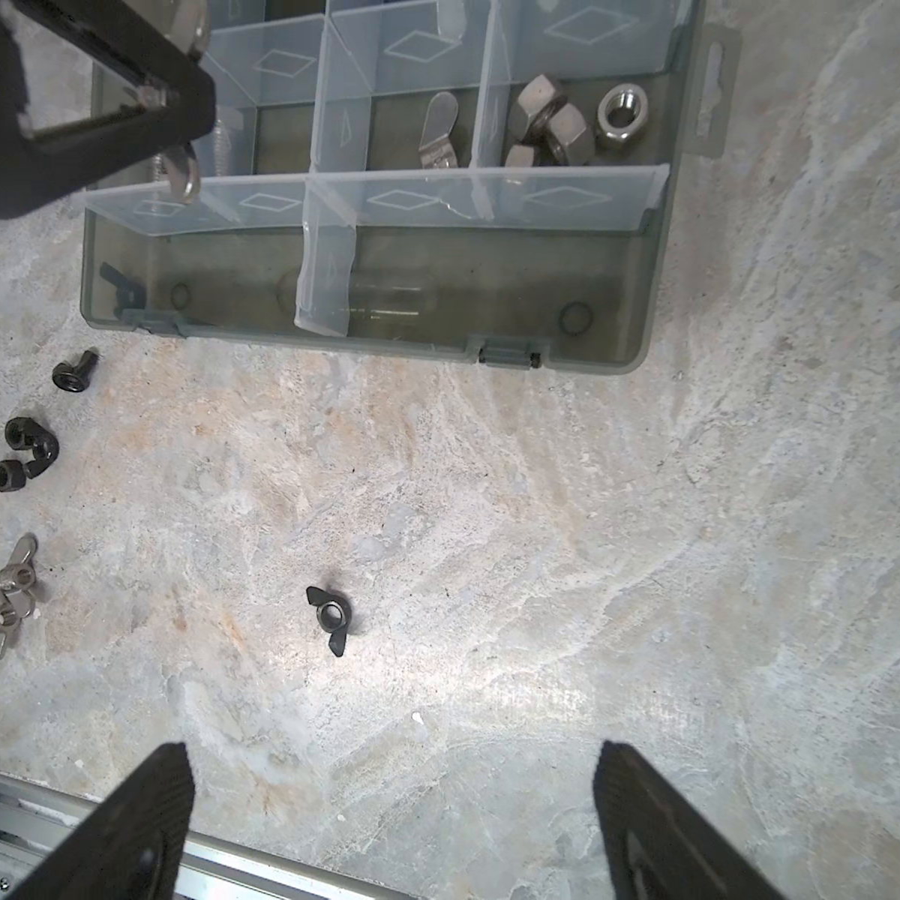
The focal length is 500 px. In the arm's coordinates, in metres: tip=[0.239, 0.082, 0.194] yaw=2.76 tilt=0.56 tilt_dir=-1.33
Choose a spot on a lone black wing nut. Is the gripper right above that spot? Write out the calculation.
Lone black wing nut: at (331, 619)
Going straight down, the gripper lands at: (505, 577)
Error right in the picture ~ -0.101 m
Error up in the picture ~ -0.029 m
Picture right, in the arm's axes = (cos(yaw), sin(yaw)) = (cos(2.76), sin(2.76)) = (-0.928, 0.372)
Picture up, in the arm's axes = (-sin(yaw), cos(yaw)) = (-0.372, -0.928)
Move = error right * picture right + error up * picture up = -0.101 * (-0.928, 0.372) + (-0.029) * (-0.372, -0.928) = (0.105, -0.011) m
Goal = tip + move = (0.239, 0.082) + (0.105, -0.011) = (0.344, 0.071) m
Length of the move = sqrt(0.105**2 + (-0.011)**2) = 0.106 m
Lined up (within 0.02 m)? 0.106 >= 0.02, so no
